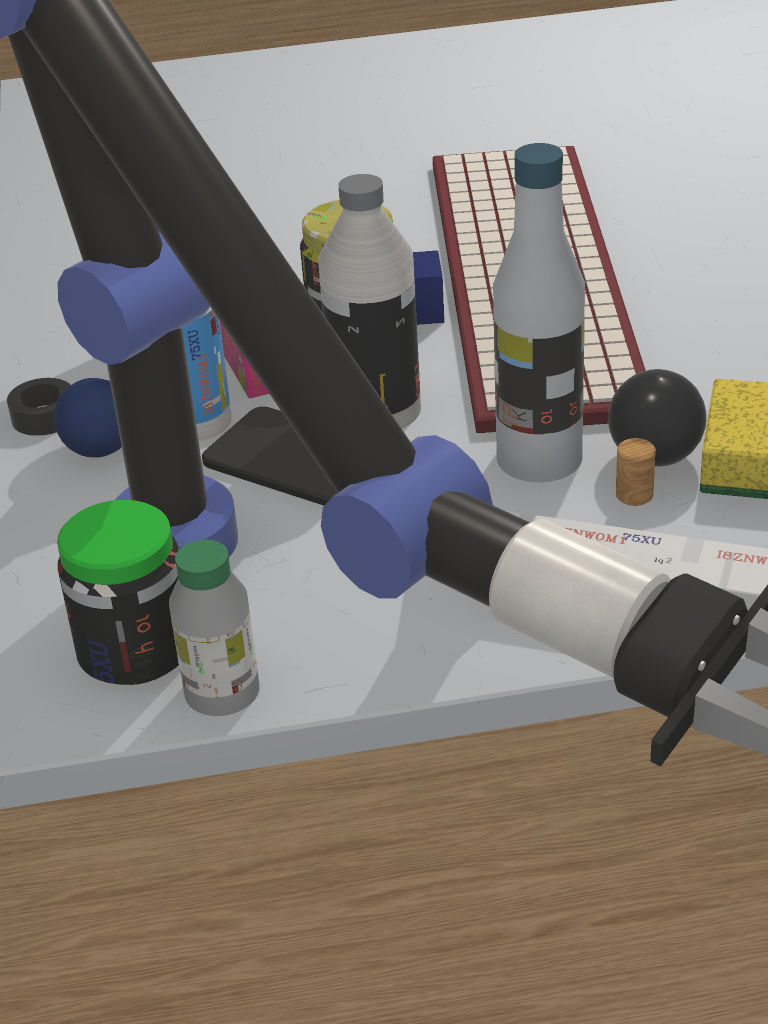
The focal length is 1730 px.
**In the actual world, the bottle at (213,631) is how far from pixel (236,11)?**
Taking depth into account, the bottle at (213,631) and pixel (236,11) are 310.8 cm apart.

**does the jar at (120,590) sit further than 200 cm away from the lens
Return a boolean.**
false

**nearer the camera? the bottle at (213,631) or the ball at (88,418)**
When the bottle at (213,631) and the ball at (88,418) are compared by distance to the camera, the closer is the bottle.

